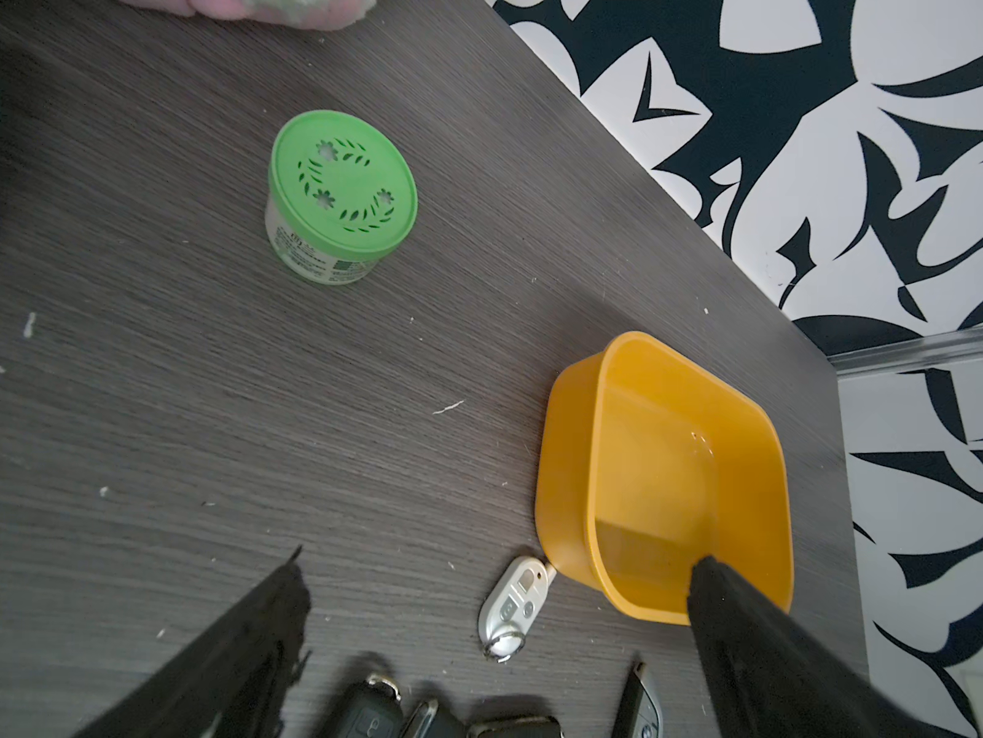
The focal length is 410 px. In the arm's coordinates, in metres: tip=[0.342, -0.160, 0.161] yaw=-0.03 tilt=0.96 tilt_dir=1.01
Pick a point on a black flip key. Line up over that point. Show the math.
Black flip key: pixel (363, 698)
Going straight down, the gripper lands at: (323, 542)
Gap right in the image ~ 0.022 m
Gap up in the image ~ -0.062 m
Image right, in the arm's axes = (cos(yaw), sin(yaw)) = (cos(-0.03), sin(-0.03)) = (1.000, -0.030)
Image up, in the arm's axes = (-sin(yaw), cos(yaw)) = (0.030, 1.000)
Move = gap right * image right + gap up * image up = 0.022 * (1.000, -0.030) + (-0.062) * (0.030, 1.000) = (0.020, -0.063) m
New position = tip + move = (0.342, -0.160) + (0.020, -0.063) = (0.362, -0.223) m
Distance to move = sqrt(0.020**2 + (-0.063)**2) = 0.066 m
Lined up before moving (within 0.02 m)? 0.066 >= 0.02, so no
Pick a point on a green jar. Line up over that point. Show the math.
Green jar: pixel (343, 198)
Going straight down, the gripper lands at: (323, 542)
Gap right in the image ~ -0.023 m, ignoring height (the point only appears right of the landing spot because of the viewpoint)
Gap up in the image ~ 0.146 m
Image right, in the arm's axes = (cos(yaw), sin(yaw)) = (cos(-0.03), sin(-0.03)) = (1.000, -0.030)
Image up, in the arm's axes = (-sin(yaw), cos(yaw)) = (0.030, 1.000)
Move = gap right * image right + gap up * image up = -0.023 * (1.000, -0.030) + 0.146 * (0.030, 1.000) = (-0.019, 0.147) m
New position = tip + move = (0.342, -0.160) + (-0.019, 0.147) = (0.323, -0.013) m
Distance to move = sqrt((-0.019)**2 + 0.147**2) = 0.148 m
Lined up before moving (within 0.02 m)? 0.148 >= 0.02, so no
